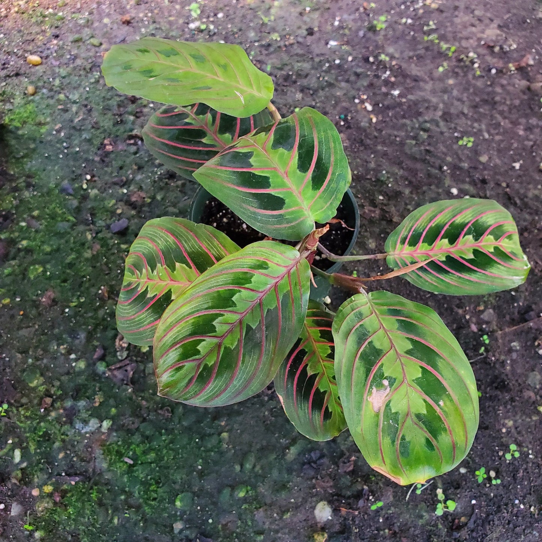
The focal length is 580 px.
Checking: how far is the surface at (362, 377) from my camera right now, in m?
Answer: Approximately 0.288 meters
Please give distance of the pot rim @ (332, 269) from the prayer plant @ (267, 282). (in m)
Answer: Approximately 0.092 meters
What distance is the green leaf @ (404, 387) from the camera at, in m?
Answer: Approximately 0.284 meters
What is the distance between the camera and the pot rim, in m?
Answer: Approximately 0.368 meters
Quick one: depth of the black plastic nursery pot, in m?
Answer: Approximately 0.394 meters
distance from camera to the prayer plant @ (267, 282), in m?
Answer: Approximately 0.286 meters
I want to know how far the surface at (11, 80) is from the camera. (in m)
Answer: Approximately 0.497 meters
How much distance separates the camera from the surface at (196, 370), in m?
Answer: Approximately 0.276 meters
